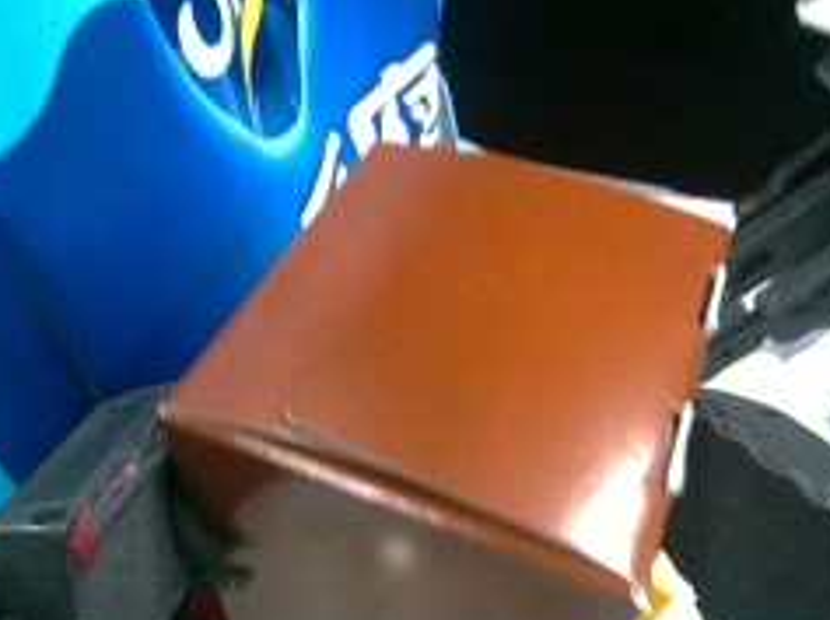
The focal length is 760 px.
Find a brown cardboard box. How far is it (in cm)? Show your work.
Location: (425, 408)
Endpoints: (168, 423), (658, 545)
Size in the image = sqrt((658 - 168)^2 + (545 - 423)^2) = 505 px
True size ≈ 4.8 cm
Depth = focal length * true size / size in the image = 760 * 4.8 / 505 = 7.2 cm
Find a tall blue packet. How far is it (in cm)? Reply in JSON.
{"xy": [12, 176], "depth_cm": 8.0}
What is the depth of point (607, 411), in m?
0.075
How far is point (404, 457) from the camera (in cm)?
7.2
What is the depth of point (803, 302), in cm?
25.7
